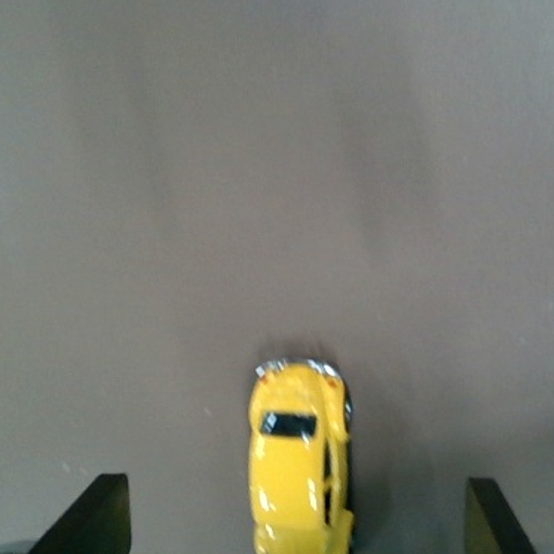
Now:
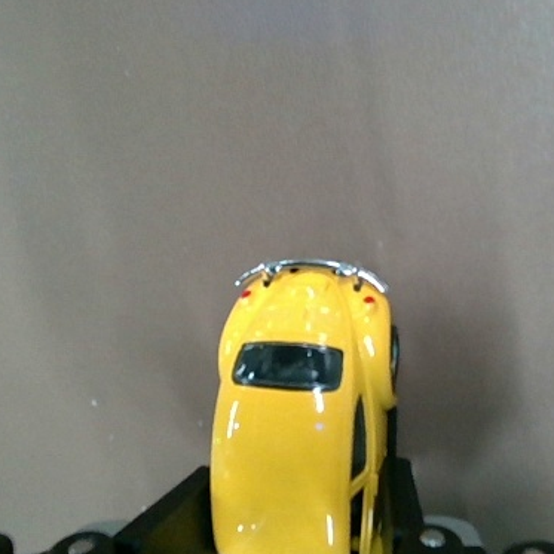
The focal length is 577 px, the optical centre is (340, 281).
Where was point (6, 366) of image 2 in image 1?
[150, 395]
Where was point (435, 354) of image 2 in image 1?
[412, 385]
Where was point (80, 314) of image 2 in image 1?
[197, 364]
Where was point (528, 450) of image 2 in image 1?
[466, 437]
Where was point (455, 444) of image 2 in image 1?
[425, 435]
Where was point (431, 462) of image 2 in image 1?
[412, 445]
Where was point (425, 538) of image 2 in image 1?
on the gripper
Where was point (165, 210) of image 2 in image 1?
[248, 303]
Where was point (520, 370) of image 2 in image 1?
[460, 393]
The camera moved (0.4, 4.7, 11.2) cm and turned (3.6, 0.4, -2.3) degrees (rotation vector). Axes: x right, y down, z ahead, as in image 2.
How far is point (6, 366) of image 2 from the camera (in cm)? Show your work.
Same point in image 1: (150, 395)
Lens distortion: small
With the camera's turn undone = (150, 395) rotated by (-3.6, -0.4, 2.3) degrees = (138, 426)
Parallax in x = 138 - 6 = 132 px
Pixels from centre = 138 - 340 = -202 px
Depth = (focal length × move right - pixels from centre × move ahead) / parallax = (577 × 0.4 - (-202) × 11.2) / 132 = (230.8 - (-2262.4)) / 132 = 2493.2 / 132 = 18.9 cm
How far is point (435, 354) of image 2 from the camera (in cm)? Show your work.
Same point in image 1: (412, 385)
Lens distortion: small
With the camera's turn undone = (412, 385) rotated by (-3.6, -0.4, 2.3) degrees = (404, 426)
Parallax in y = 426 - 354 = 72 px
Pixels from centre = 426 - 281 = 145 px
Depth = (focal length × move down - pixels from centre × move ahead) / parallax = (577 × 4.7 - 145 × 11.2) / 72 = (2711.9 - 1624) / 72 = 1087.9 / 72 = 15.1 cm
